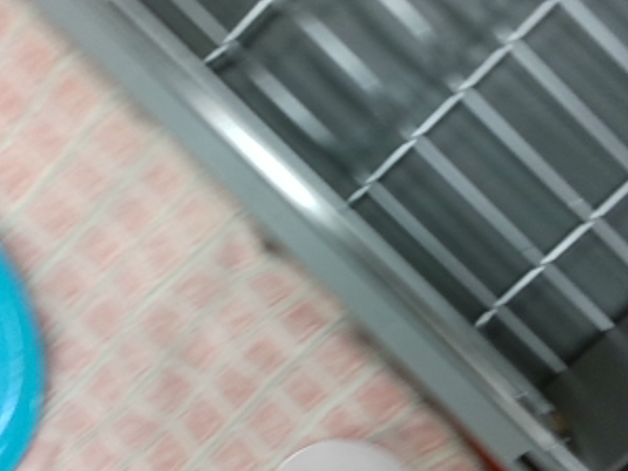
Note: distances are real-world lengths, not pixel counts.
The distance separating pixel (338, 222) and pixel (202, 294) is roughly 70 mm.
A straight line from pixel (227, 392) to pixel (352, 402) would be 55 mm long.
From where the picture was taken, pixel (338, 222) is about 236 mm away.
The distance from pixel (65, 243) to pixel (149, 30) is 94 mm.
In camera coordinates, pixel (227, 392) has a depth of 275 mm.
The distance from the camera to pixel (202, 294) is 267 mm.
